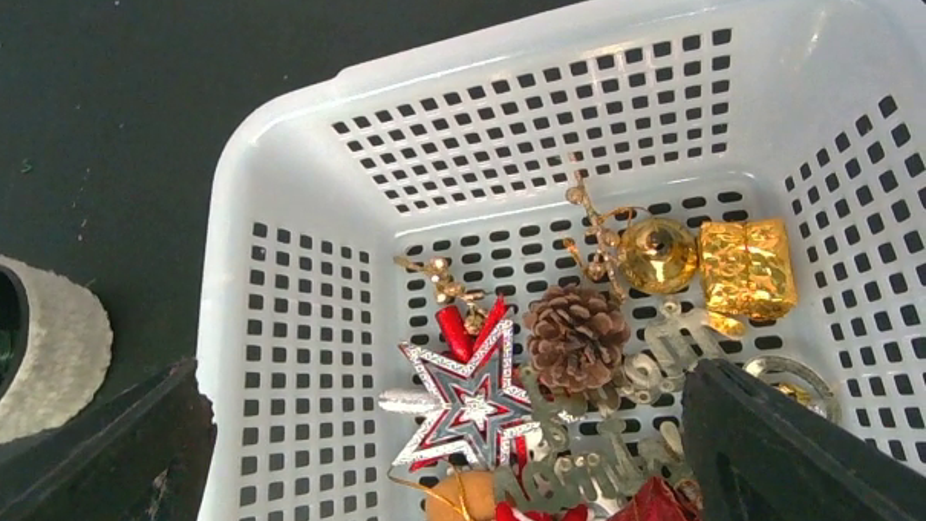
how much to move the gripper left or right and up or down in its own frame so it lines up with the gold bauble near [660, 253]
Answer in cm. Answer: Right: 9.2cm, then down: 6.5cm.
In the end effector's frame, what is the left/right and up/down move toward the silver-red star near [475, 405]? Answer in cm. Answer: Right: 1.6cm, then down: 14.2cm.
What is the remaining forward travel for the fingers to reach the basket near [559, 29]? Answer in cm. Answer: 15.4cm.
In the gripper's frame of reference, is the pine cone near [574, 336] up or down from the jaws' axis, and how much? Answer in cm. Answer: Down: 9.1cm.
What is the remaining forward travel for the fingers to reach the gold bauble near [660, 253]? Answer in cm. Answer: 14.4cm.
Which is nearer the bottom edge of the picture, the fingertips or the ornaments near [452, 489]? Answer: The ornaments near [452, 489].
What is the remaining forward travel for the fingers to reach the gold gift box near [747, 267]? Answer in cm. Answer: 12.6cm.
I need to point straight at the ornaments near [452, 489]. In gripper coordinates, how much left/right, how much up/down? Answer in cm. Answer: Right: 0.5cm, then down: 16.4cm.
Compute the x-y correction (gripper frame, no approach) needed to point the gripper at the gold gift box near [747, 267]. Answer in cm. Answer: Right: 11.9cm, then down: 6.0cm.
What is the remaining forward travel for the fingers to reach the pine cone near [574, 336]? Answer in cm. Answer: 12.2cm.
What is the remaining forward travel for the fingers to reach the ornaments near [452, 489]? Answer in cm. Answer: 10.6cm.
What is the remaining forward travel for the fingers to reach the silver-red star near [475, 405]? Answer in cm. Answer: 13.4cm.
